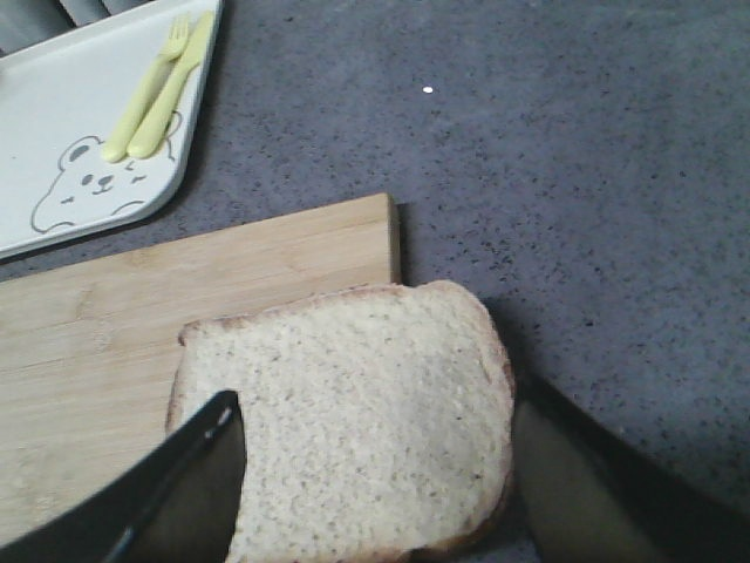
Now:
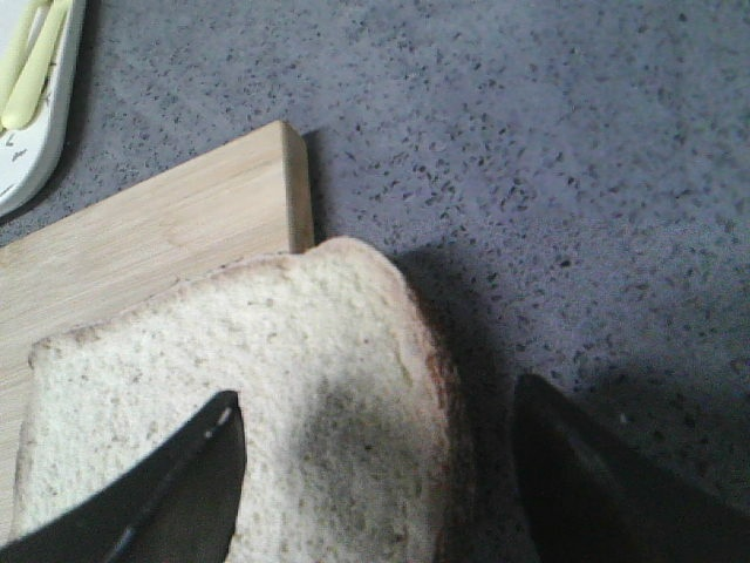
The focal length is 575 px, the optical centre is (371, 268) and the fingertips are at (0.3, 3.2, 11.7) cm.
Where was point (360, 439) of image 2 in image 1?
[452, 412]
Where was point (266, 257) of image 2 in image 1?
[386, 286]
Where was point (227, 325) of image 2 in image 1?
[353, 328]
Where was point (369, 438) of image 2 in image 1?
[459, 412]
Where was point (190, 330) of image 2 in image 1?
[322, 328]
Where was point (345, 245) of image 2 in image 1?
[446, 286]
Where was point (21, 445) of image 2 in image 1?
[172, 397]
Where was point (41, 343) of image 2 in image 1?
[191, 325]
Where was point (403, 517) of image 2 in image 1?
[482, 464]
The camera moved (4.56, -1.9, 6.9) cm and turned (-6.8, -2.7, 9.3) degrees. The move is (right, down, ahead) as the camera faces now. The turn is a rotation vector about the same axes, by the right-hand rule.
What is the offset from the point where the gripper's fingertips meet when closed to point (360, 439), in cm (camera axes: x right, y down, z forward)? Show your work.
Same point in image 1: (452, 412)
Lens distortion: small
Without the rotation = (452, 412) rotated by (6.8, 2.7, -9.3) degrees = (494, 326)
Shift in x = 494 - 360 = 134 px
Pixels from centre = 494 - 371 = 123 px
Depth = (focal length × move right - pixels from centre × move ahead) / shift = (575 × 4.56 - 123 × 6.9) / 134 = (2622 - 848.7) / 134 = 1773.3 / 134 = 13.2 cm
Right of the camera = (x - centre x) × depth / focal length = (360 - 371) × 13.2 / 575 = -0.3 cm
Down from the camera = (y - centre y) × depth / focal length = (439 - 268) × 13.2 / 575 = 3.9 cm
From the fingertips = (right, down, depth) - fingertips = (-0.3, 3.9, 13.2) - (0.3, 3.2, 11.7) = (-0.6, 0.7, 1.5) cm
Would the fingertips close on that exact spot? maybe
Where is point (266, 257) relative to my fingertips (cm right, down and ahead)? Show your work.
Same point in image 1: (386, 286)
Lens distortion: small
Without the rotation = (386, 286) rotated by (6.8, 2.7, -9.3) degrees = (410, 213)
Shift in x = 410 - 266 = 144 px
Pixels from centre = 410 - 371 = 39 px
Depth = (focal length × move right - pixels from centre × move ahead) / shift = (575 × 4.56 - 39 × 6.9) / 144 = (2622 - 269.1) / 144 = 2352.9 / 144 = 16.3 cm
Right of the camera = (x - centre x) × depth / focal length = (266 - 371) × 16.3 / 575 = -3.0 cm
Down from the camera = (y - centre y) × depth / focal length = (257 - 268) × 16.3 / 575 = -0.3 cm
From the fingertips = (right, down, depth) - fingertips = (-3.0, -0.3, 16.3) - (0.3, 3.2, 11.7) = (-3.3, -3.5, 4.6) cm
Would the fingertips close on that exact spot? no
